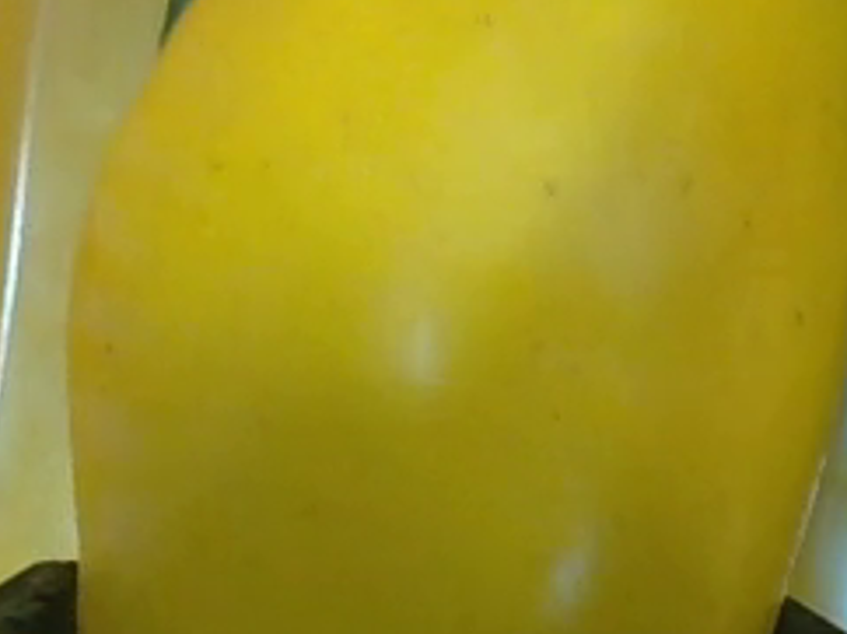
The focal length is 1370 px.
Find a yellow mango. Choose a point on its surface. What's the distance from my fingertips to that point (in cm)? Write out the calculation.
Where the fingertips would meet: pixel (410, 617), depth ≈ 14.9 cm
Yellow mango: pixel (470, 260), depth ≈ 9.7 cm
Forward = object depth − fingertip depth = 9.7 − 14.9 = -5.2 cm
Right of the fingertips ≈ 0.5 cm
Down from the fingertips ≈ -3.2 cm
Distance = √(forward² + right² + down²) = √((-5.2)² + 0.5² + (-3.2)²) = 6.1 cm
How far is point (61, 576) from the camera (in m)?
0.146
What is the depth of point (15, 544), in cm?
16.5
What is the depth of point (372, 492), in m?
0.100
